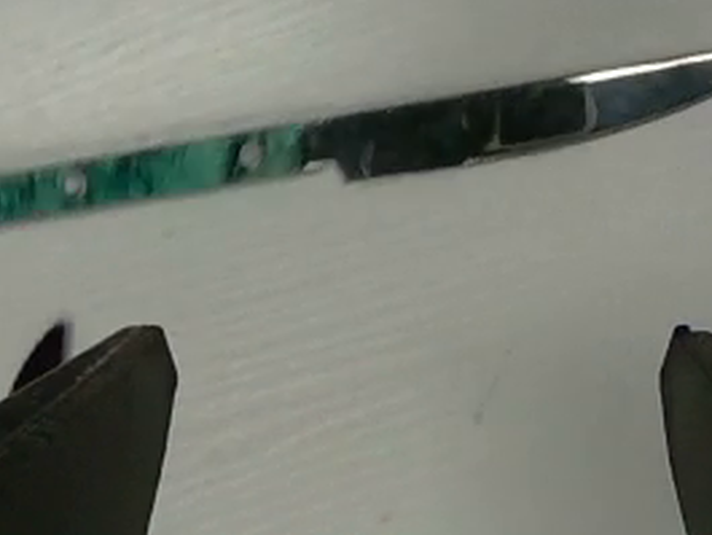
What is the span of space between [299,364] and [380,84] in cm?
7.5

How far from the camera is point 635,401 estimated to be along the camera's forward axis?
259 mm

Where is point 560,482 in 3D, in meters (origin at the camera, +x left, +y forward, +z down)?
(-0.051, 0.265, 0.053)

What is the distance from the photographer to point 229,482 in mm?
284

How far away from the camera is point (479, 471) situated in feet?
0.88

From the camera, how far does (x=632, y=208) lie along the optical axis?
254mm

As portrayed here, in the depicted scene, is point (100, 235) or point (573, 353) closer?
point (573, 353)

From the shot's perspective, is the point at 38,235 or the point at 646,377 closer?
the point at 646,377

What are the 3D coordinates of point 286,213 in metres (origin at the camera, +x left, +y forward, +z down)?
(0.018, 0.273, -0.014)

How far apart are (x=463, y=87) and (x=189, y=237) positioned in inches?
3.21

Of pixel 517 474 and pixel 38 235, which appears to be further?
pixel 38 235

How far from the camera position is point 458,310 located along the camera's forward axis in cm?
26.6

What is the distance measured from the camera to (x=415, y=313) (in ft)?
0.88

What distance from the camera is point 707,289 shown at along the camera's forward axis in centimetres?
25.2

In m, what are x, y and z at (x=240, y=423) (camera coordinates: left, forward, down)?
(0.030, 0.282, 0.040)

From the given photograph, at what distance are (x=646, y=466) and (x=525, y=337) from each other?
43 mm

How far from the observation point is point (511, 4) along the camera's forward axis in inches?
10.05

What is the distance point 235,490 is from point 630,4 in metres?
0.16

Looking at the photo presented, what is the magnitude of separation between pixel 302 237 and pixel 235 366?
0.04m

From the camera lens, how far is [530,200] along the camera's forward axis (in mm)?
259

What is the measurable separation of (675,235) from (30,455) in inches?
7.36
